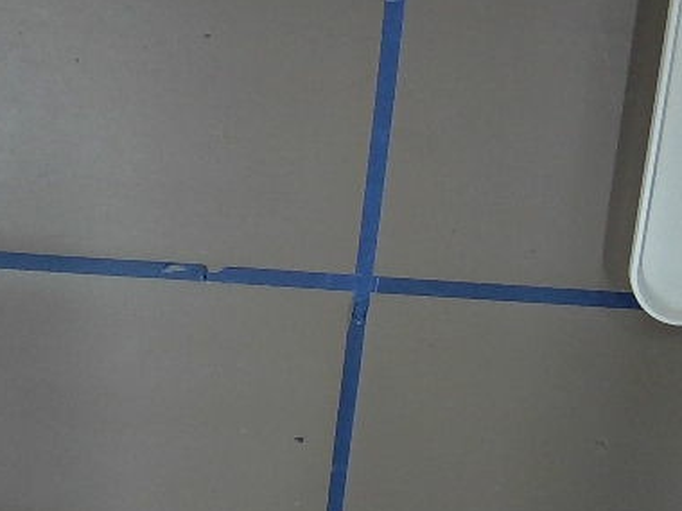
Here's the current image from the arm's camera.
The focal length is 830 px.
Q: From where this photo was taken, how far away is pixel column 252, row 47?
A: 17 in
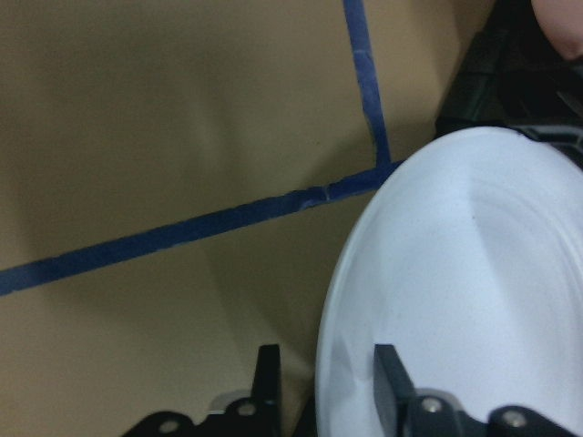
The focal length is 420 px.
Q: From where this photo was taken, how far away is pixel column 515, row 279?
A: 8 in
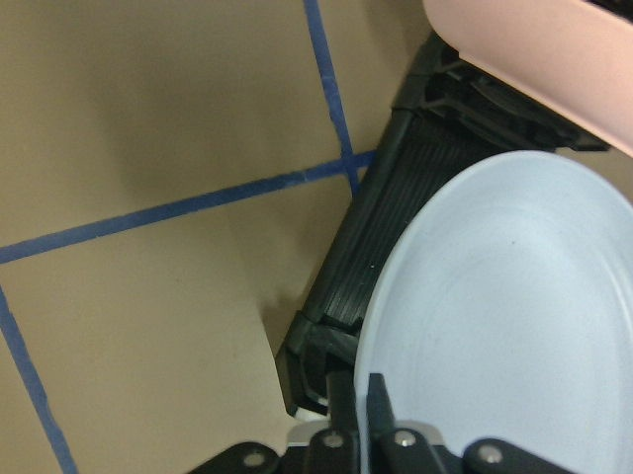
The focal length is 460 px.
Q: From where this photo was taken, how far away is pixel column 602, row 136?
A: 8 in
